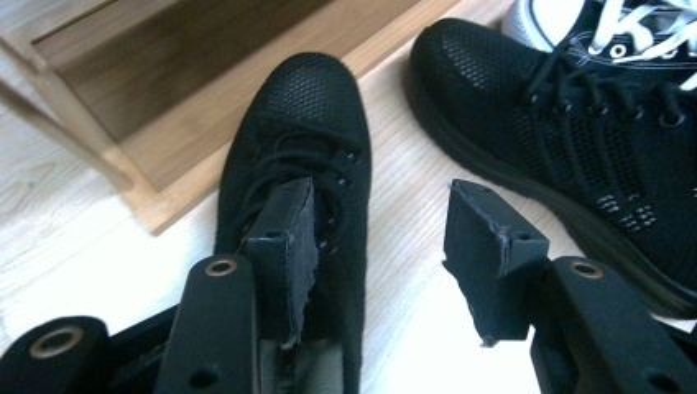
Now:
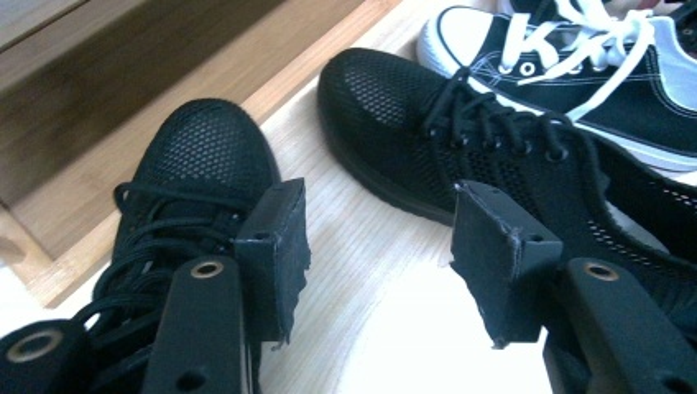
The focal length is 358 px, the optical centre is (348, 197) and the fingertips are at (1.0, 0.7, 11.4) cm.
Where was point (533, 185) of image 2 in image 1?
[639, 150]
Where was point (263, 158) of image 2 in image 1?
[360, 111]
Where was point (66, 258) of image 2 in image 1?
[169, 191]
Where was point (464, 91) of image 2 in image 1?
[564, 62]
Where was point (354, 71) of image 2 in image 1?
[452, 39]
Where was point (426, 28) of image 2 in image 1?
[517, 6]
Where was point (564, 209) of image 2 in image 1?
[670, 175]
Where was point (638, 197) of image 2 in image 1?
out of view
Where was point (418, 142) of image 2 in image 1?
[516, 107]
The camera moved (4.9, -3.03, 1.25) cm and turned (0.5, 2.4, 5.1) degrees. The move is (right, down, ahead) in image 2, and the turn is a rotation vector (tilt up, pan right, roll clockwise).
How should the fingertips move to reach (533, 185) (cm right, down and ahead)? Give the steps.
In image 1: (639, 150)
Lens distortion: small
Corrected for the turn = (639, 150) rotated by (-0.5, -2.4, -5.1) degrees = (610, 130)
Shift in x = 610 - 533 = 77 px
Pixels from centre = 610 - 348 = 262 px
Depth = (focal length × move right - pixels from centre × move ahead) / shift = (358 × 4.9 - 262 × 1.25) / 77 = (1754.2 - 327.5) / 77 = 1426.7 / 77 = 18.5 cm
Right of the camera = (x - centre x) × depth / focal length = (533 - 348) × 18.5 / 358 = 9.6 cm
Down from the camera = (y - centre y) × depth / focal length = (185 - 197) × 18.5 / 358 = -0.6 cm
Offset = (right, down, depth) - fingertips = (9.6, -0.6, 18.5) - (1.0, 0.7, 11.4) = (8.6, -1.3, 7.1) cm
Between the fingers? no
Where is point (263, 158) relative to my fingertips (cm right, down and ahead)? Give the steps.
In image 1: (360, 111)
Lens distortion: small
Corrected for the turn = (360, 111) rotated by (-0.5, -2.4, -5.1) degrees = (337, 114)
Shift in x = 337 - 263 = 74 px
Pixels from centre = 337 - 348 = -11 px
Depth = (focal length × move right - pixels from centre × move ahead) / shift = (358 × 4.9 - (-11) × 1.25) / 74 = (1754.2 - (-13.75)) / 74 = 1767.95 / 74 = 23.9 cm
Right of the camera = (x - centre x) × depth / focal length = (263 - 348) × 23.9 / 358 = -5.7 cm
Down from the camera = (y - centre y) × depth / focal length = (158 - 197) × 23.9 / 358 = -2.6 cm
Offset = (right, down, depth) - fingertips = (-5.7, -2.6, 23.9) - (1.0, 0.7, 11.4) = (-6.7, -3.3, 12.5) cm
Between the fingers? no
